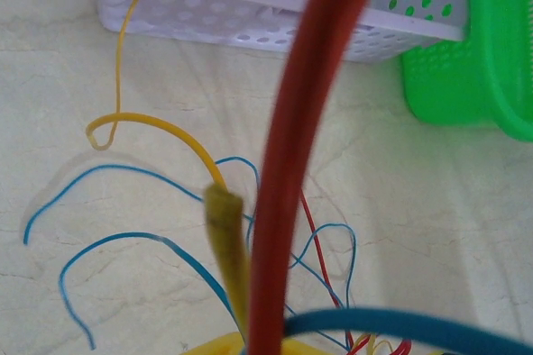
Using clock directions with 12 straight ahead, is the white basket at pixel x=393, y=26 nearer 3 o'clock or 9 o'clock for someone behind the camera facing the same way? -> 3 o'clock
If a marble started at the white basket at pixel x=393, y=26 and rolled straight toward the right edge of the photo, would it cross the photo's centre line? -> no
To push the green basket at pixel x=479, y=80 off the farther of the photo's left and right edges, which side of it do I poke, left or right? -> right
